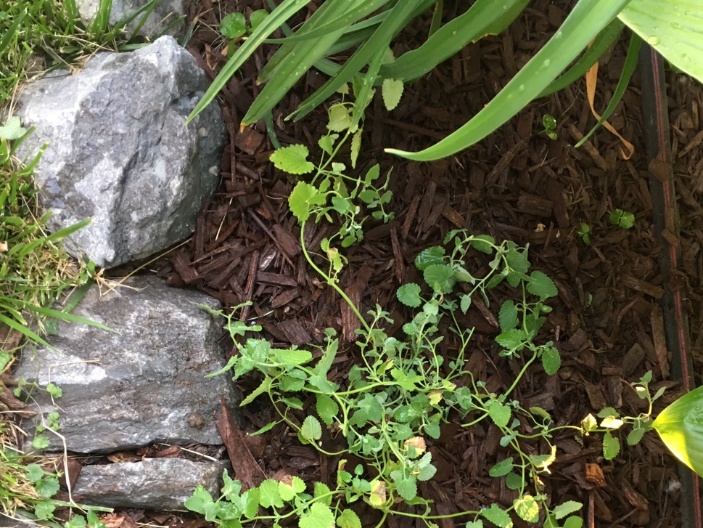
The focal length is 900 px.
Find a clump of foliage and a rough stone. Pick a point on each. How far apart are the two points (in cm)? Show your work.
Clump of foliage: at (381, 404), depth: about 66.6 cm
Rough stone: at (124, 149), depth: about 63.9 cm
Gap across the image: about 25.8 cm
Depth gap = 66.6 - 63.9 = 2.7 cm
Distance = sqrt(gap across the image^2 + depth gap^2) = sqrt(25.8^2 + 2.7^2) = 25.9 cm
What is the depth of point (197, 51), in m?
0.681
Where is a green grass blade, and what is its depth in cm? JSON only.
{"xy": [619, 86], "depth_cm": 64.2}
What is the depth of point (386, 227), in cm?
70.2
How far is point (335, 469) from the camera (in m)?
0.683
